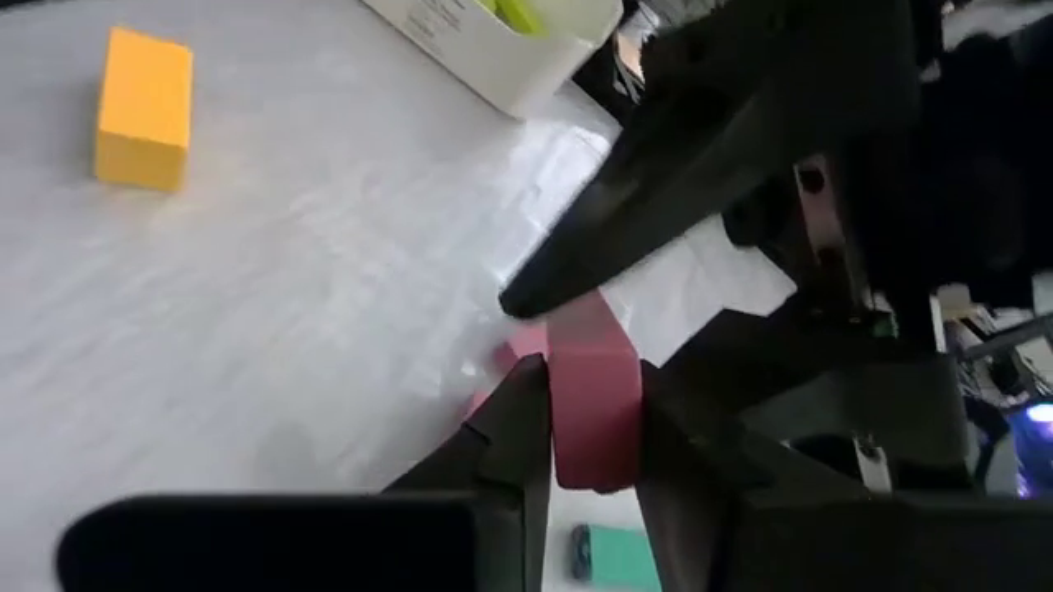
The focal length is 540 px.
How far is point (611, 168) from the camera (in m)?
0.117
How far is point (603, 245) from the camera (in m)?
0.095
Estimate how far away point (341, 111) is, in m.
0.317
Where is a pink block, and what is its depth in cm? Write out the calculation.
Location: (594, 362)
Opposite edges: (552, 394), (640, 388)
Span in pixels = sqrt((640 - 552)^2 + (394 - 388)^2) = 88 px
True span ≈ 1.5 cm
Depth = focal length * true span / span in pixels = 540 * 1.5 / 88 = 9.2 cm
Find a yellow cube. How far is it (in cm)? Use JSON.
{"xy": [143, 101], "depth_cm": 21.3}
